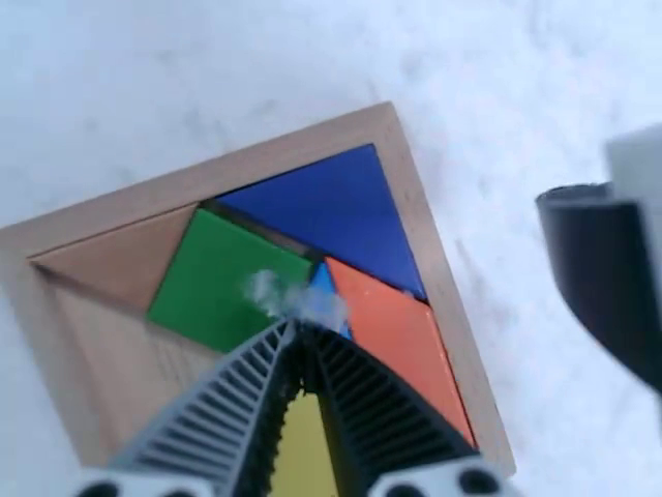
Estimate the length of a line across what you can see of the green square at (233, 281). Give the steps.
Physical size ≈ 3.2 cm
Edges: (203, 344), (256, 236)
Apparent size = √((256 - 203)² + (344 - 236)²) = 120 px
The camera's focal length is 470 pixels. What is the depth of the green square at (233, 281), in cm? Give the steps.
Depth = focal length × physical size / apparent size = 470 × 3.2 / 120 = 12.5 cm
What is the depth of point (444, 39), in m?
0.12
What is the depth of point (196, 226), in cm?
12.0
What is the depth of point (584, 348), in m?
0.14
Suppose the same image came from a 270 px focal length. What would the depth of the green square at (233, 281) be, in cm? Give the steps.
Depth = focal length × physical size / apparent size = 270 × 3.2 / 120 = 7.2 cm
